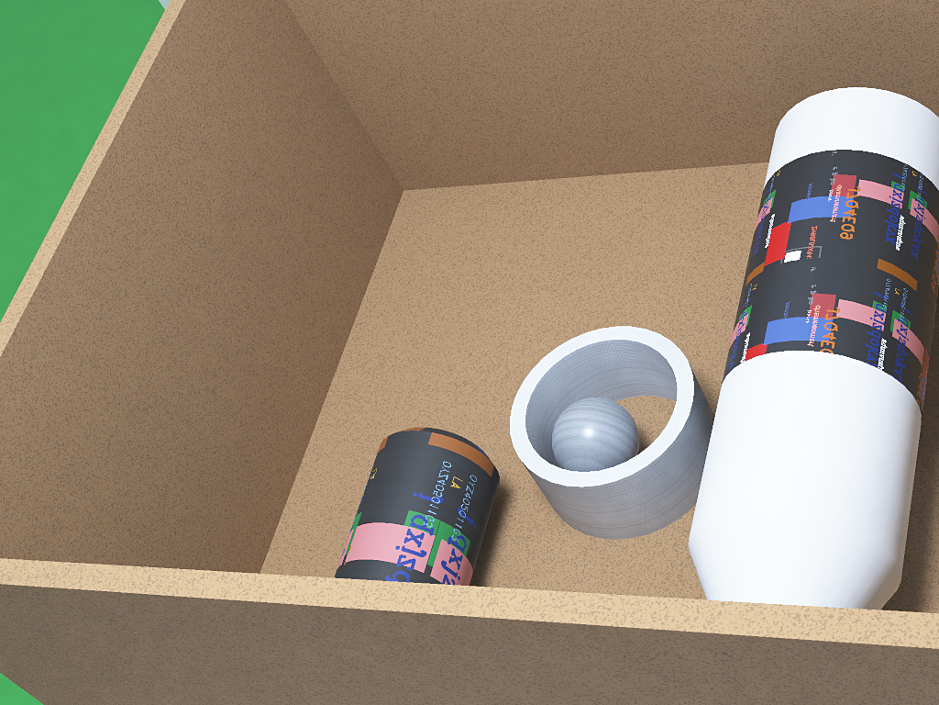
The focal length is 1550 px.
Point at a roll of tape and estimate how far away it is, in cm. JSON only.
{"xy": [636, 482], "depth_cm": 70.5}
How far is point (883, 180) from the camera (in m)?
0.703
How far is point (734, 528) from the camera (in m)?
0.622
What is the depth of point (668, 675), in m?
0.477
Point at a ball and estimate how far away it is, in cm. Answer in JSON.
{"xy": [594, 436], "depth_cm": 73.4}
